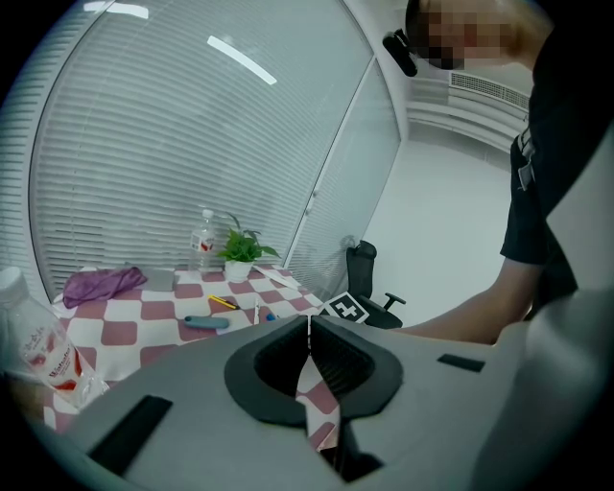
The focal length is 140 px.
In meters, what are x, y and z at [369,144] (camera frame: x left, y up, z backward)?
(-0.503, 0.811, -0.981)

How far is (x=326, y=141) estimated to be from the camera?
0.68 m

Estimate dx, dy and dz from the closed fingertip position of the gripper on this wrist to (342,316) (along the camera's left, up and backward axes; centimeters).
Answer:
(-5.0, -6.7, -11.1)

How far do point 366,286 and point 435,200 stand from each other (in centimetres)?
127.7

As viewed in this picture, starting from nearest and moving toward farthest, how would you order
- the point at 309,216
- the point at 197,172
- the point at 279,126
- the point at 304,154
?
the point at 197,172 < the point at 279,126 < the point at 304,154 < the point at 309,216

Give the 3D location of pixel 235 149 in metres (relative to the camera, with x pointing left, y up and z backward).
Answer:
(0.248, 0.329, -0.416)

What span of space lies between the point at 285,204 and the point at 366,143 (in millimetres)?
867

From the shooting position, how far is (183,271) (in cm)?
40.5

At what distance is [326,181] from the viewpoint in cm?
81.9

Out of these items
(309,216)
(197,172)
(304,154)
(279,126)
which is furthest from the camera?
(309,216)

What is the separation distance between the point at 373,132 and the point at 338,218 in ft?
2.58

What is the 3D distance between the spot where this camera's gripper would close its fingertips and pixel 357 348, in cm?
5.5

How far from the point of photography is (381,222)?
1595 mm

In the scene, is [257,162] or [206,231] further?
[257,162]

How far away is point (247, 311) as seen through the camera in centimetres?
38.7

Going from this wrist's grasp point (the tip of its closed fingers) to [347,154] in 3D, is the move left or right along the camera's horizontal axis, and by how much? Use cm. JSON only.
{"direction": "right", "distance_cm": 25.7}

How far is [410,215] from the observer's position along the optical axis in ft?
4.74

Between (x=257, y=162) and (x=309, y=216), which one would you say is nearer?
(x=257, y=162)

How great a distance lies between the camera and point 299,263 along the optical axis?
0.98m

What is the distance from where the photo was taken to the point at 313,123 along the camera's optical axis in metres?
0.57

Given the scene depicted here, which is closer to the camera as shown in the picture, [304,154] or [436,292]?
[304,154]

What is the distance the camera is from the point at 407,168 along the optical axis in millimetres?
1451

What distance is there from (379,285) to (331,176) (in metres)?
1.37

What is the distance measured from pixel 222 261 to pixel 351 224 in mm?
1120

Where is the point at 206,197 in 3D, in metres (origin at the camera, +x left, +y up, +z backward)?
(0.343, 0.162, -0.422)

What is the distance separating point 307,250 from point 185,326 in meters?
0.80

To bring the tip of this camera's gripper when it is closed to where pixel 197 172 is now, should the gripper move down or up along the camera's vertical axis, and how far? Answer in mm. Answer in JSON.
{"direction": "up", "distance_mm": 283}
